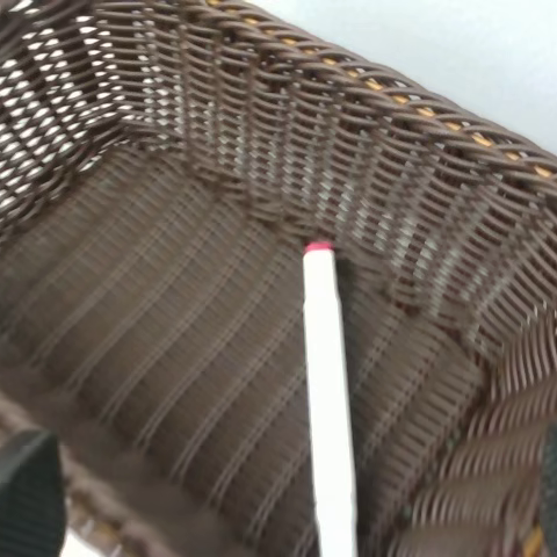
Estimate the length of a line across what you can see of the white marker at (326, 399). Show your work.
True size ≈ 1.7 cm
Endpoints: (307, 400), (348, 398)
Size in pixels = sqrt((348 - 307)^2 + (400 - 398)^2) = 41 px
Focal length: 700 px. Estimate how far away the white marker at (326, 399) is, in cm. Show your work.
Distance = focal length * true size / size in pixels = 700 * 1.7 / 41 = 29.0 cm
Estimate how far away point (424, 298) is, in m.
0.309
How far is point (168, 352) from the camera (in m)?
0.312
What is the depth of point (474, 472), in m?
0.259
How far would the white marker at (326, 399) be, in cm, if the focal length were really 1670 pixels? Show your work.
Distance = focal length * true size / size in pixels = 1670 * 1.7 / 41 = 69.2 cm
